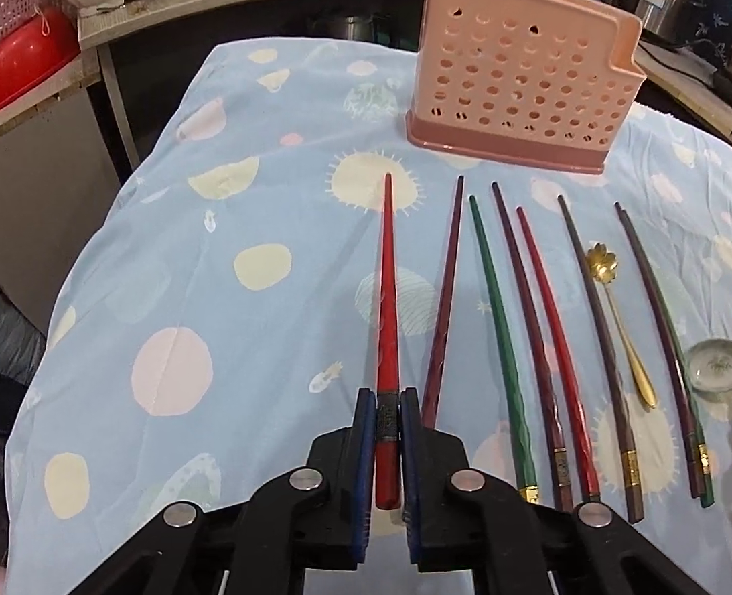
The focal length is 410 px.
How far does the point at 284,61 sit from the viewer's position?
0.386m

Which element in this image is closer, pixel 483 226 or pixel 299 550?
pixel 299 550

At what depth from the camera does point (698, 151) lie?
14.60 inches

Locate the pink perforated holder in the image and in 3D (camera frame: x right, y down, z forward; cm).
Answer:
(520, 79), at (11.5, -16.4, 26.3)

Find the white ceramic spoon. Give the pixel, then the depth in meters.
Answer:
(721, 368), 0.205 meters

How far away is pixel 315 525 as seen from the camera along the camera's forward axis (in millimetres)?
67

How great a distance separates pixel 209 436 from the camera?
0.176 metres

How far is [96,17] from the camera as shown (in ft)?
1.337

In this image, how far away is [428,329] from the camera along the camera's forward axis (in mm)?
222

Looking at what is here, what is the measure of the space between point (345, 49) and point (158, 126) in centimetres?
59.9

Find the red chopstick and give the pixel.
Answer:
(386, 286)

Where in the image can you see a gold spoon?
[620, 319]

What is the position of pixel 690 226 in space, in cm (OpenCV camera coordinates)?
(29.9, -6.5, 29.1)

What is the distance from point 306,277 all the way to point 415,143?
0.525ft

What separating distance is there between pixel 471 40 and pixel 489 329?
0.200 meters

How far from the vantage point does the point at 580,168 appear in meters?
0.319

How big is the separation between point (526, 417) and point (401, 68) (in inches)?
13.67

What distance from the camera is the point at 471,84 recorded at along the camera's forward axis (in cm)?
27.4

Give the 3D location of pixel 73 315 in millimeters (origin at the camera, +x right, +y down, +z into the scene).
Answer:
(-183, 12, 210)

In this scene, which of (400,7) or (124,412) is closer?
(124,412)

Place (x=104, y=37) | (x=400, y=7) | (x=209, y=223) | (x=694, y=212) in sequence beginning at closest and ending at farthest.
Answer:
(x=209, y=223)
(x=694, y=212)
(x=104, y=37)
(x=400, y=7)
